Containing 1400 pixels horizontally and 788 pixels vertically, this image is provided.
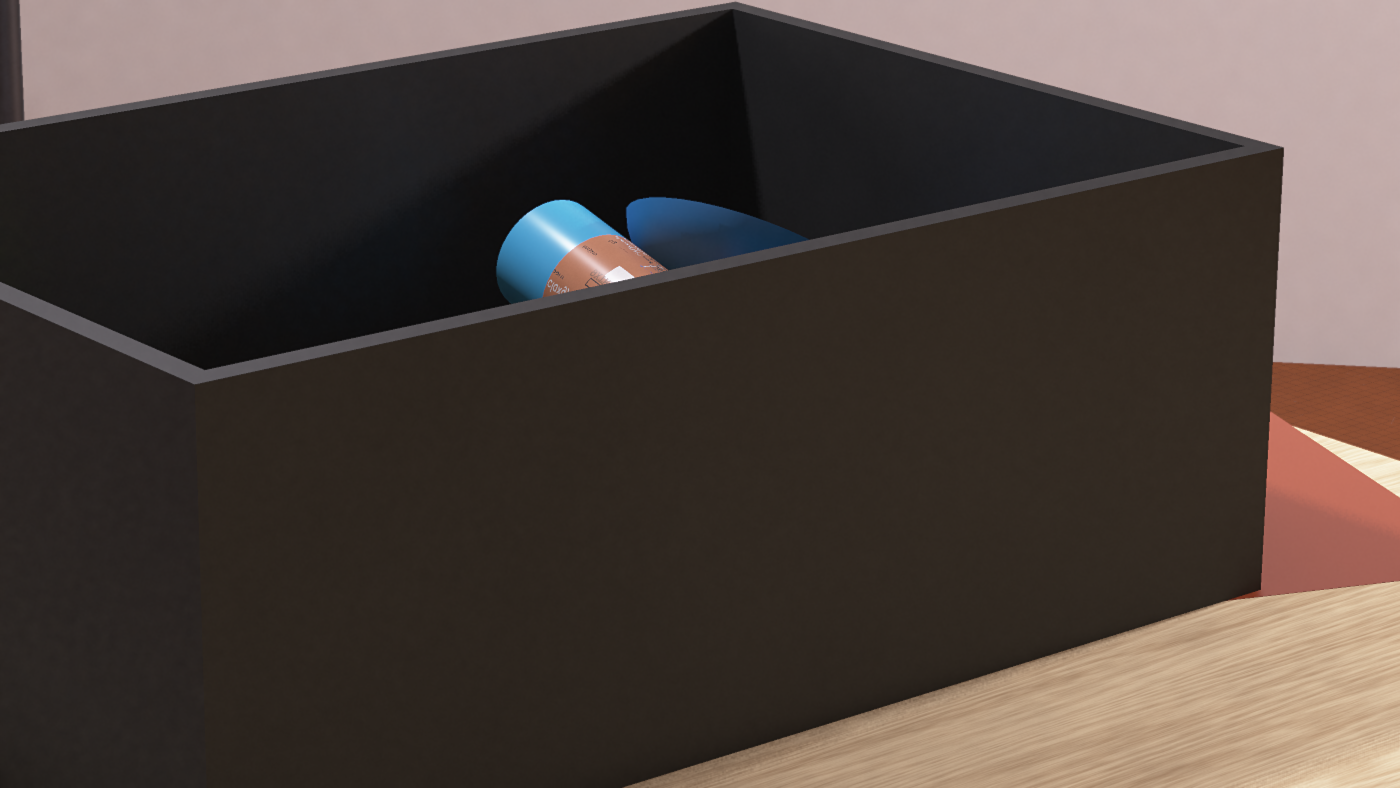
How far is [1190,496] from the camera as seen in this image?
1.953 meters

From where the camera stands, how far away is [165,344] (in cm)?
203.1

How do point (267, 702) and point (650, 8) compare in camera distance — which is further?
point (650, 8)

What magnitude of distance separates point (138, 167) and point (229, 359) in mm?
117

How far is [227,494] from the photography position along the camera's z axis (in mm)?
1594

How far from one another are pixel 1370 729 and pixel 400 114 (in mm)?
590

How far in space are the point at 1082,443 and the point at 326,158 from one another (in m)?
0.423

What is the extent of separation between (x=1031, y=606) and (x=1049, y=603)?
0.038 ft

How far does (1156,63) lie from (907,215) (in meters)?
3.236

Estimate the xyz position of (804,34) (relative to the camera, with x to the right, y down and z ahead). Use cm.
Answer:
(5.5, -18.8, 217.0)

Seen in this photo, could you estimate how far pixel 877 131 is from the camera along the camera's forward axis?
7.019 ft

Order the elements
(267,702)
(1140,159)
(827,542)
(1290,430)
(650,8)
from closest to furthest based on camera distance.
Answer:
(267,702) → (827,542) → (1140,159) → (1290,430) → (650,8)

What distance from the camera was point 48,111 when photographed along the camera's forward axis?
18.177 feet

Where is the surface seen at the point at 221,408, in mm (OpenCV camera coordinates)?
(-183, 6, 1583)

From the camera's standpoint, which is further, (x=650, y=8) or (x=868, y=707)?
(x=650, y=8)

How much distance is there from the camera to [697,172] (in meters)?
2.225

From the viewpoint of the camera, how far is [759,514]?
177.7cm

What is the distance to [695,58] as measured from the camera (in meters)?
2.204

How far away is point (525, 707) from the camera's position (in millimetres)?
1718

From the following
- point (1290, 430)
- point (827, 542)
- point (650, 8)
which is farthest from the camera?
point (650, 8)

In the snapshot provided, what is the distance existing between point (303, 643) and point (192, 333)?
0.434 m

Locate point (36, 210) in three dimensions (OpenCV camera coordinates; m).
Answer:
(-0.314, -0.087, 1.965)
